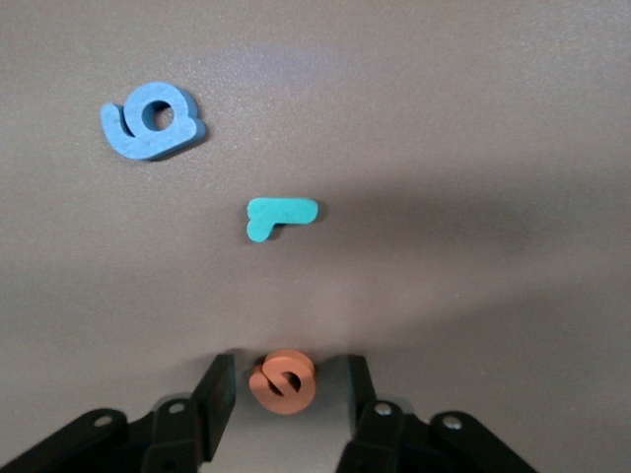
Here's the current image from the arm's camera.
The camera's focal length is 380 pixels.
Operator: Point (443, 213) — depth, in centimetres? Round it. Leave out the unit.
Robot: 15
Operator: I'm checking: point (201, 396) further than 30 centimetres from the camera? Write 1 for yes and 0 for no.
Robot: 0
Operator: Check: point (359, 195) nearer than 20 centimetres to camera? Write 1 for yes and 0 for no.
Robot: 1
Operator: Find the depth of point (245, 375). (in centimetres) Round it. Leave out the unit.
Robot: 16
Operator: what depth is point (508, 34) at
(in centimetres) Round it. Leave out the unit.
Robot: 13
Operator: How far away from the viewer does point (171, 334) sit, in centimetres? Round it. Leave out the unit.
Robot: 16
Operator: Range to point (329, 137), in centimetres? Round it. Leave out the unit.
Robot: 14
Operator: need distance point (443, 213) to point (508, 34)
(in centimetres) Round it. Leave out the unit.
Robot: 7
